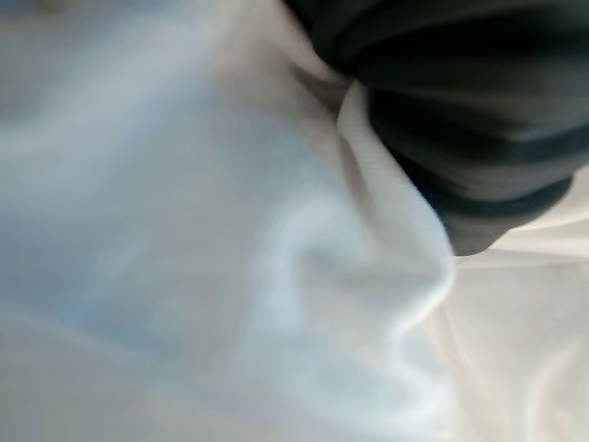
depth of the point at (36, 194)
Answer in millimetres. 104 millimetres.
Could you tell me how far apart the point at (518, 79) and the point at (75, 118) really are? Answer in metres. About 0.130 metres apart.
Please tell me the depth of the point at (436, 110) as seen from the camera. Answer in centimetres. Approximately 7.8 centimetres.
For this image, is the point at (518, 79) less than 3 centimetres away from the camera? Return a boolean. False
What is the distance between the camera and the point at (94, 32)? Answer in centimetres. The camera is 9.2 centimetres from the point at (94, 32).
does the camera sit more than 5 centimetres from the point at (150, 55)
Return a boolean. True
